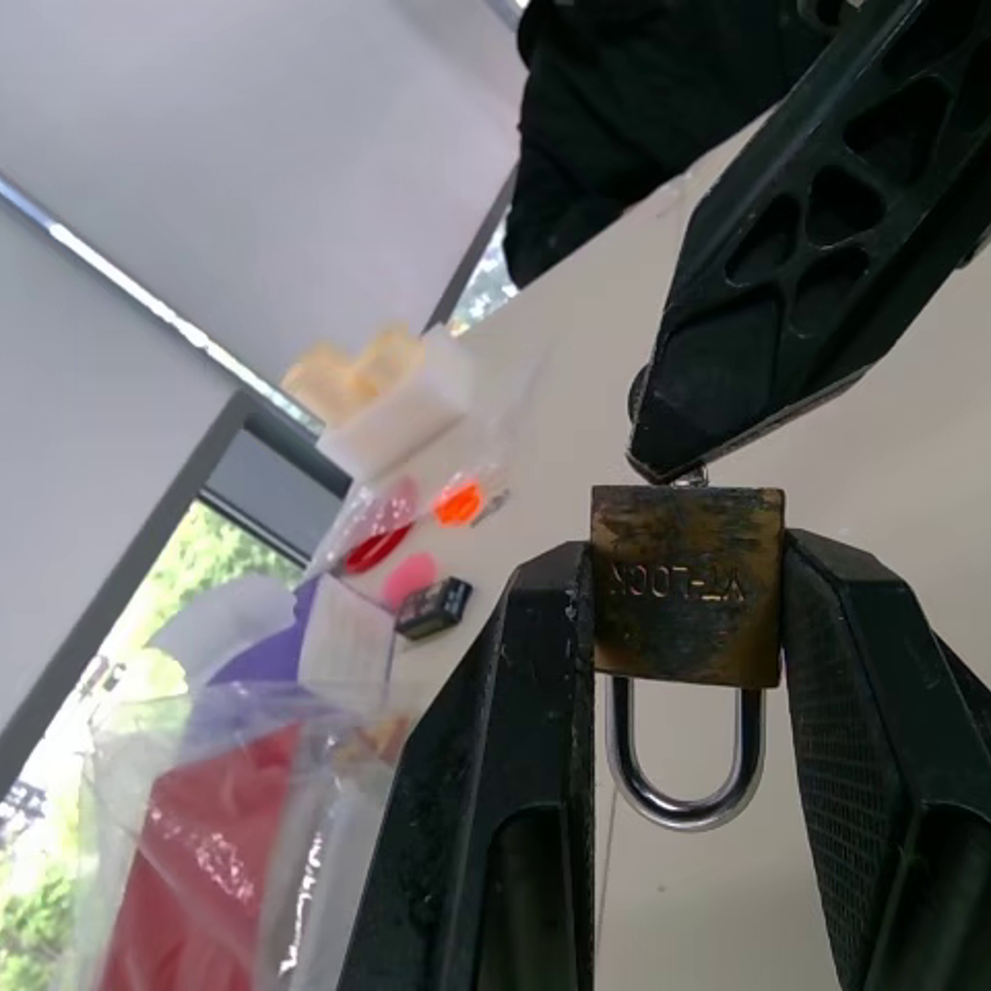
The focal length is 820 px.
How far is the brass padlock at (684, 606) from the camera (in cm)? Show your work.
True size ≈ 2.3 cm
Endpoints: (683, 680), (688, 488)
Apparent size = √((688 - 683)² + (680 - 488)²) = 192 px
Depth = focal length · true size / apparent size = 820 · 2.3 / 192 = 9.8 cm
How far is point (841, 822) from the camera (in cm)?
7.2
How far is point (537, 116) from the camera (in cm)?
102.4
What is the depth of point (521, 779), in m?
0.060
